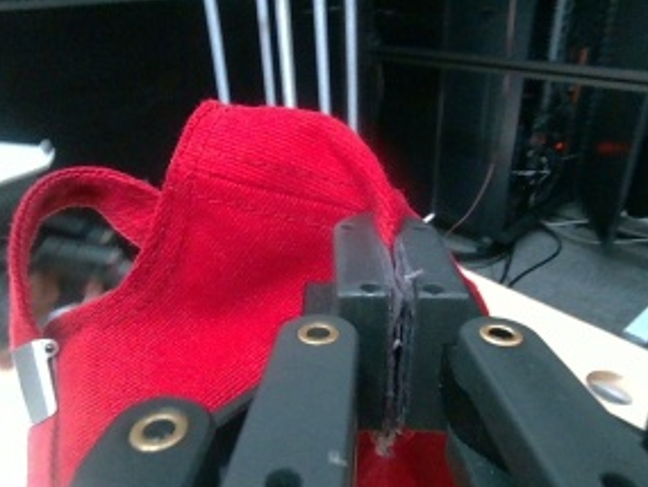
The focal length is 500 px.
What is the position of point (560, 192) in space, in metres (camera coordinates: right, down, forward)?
(1.003, -0.218, 2.072)

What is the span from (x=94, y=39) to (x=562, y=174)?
1.773 metres

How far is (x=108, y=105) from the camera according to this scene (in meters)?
1.260

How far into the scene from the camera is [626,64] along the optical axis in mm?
1661

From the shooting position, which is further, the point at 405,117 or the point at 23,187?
the point at 405,117

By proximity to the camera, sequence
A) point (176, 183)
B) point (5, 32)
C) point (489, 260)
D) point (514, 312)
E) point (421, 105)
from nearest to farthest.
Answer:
point (176, 183), point (514, 312), point (5, 32), point (421, 105), point (489, 260)

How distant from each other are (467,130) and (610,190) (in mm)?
552

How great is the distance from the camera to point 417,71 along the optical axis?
5.563 feet

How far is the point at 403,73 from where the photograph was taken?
172.0 cm

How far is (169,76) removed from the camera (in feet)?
4.355

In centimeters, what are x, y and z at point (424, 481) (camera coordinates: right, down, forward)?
(2.2, 5.3, 11.1)

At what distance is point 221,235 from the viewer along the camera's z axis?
0.150 meters

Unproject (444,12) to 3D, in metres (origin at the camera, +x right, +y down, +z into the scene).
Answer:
(0.388, -0.743, 1.565)

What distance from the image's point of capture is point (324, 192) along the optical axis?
0.143m

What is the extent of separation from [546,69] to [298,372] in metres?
1.273

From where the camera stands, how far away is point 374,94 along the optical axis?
1697mm

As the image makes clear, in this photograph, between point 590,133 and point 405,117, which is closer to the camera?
point 405,117

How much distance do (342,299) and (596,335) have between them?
0.603m

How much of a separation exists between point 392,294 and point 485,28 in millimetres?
1723

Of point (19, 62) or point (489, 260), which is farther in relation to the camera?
point (489, 260)

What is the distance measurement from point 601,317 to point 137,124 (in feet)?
4.966

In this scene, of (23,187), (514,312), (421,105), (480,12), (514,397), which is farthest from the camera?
(421,105)

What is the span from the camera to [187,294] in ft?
0.521
